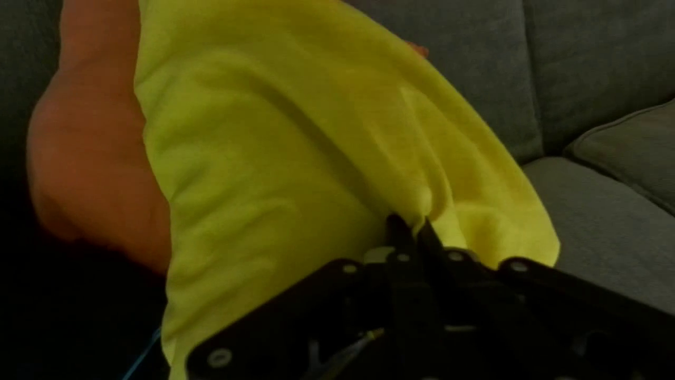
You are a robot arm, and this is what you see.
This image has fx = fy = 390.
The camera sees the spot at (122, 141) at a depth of 13 in.
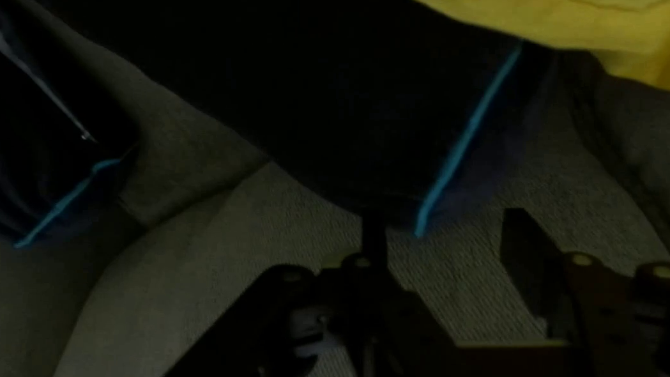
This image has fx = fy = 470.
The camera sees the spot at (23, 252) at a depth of 21 in.
